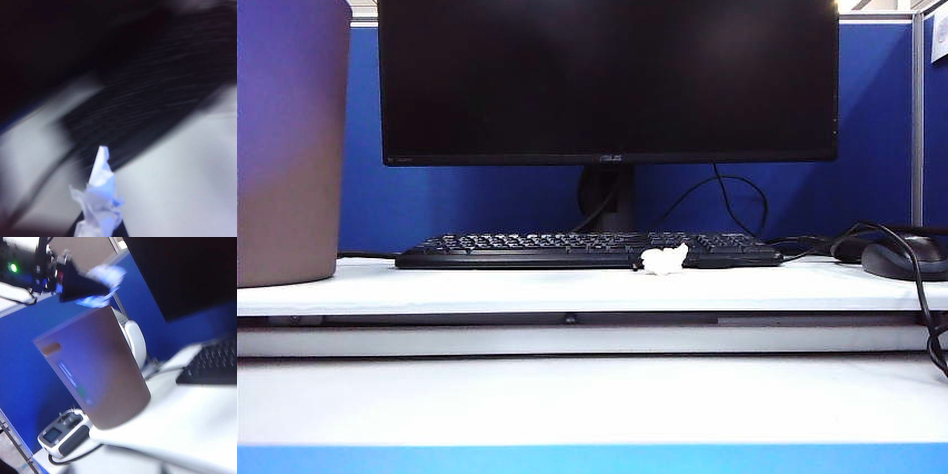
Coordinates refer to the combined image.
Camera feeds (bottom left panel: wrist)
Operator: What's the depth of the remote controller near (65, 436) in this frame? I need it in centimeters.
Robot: approximately 70.7 cm
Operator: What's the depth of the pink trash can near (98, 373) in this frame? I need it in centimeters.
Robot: approximately 54.0 cm
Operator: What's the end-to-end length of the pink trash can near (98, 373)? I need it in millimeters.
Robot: approximately 254 mm
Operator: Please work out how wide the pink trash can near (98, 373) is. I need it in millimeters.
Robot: approximately 167 mm
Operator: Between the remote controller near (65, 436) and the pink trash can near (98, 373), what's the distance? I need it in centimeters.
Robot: approximately 27.4 cm
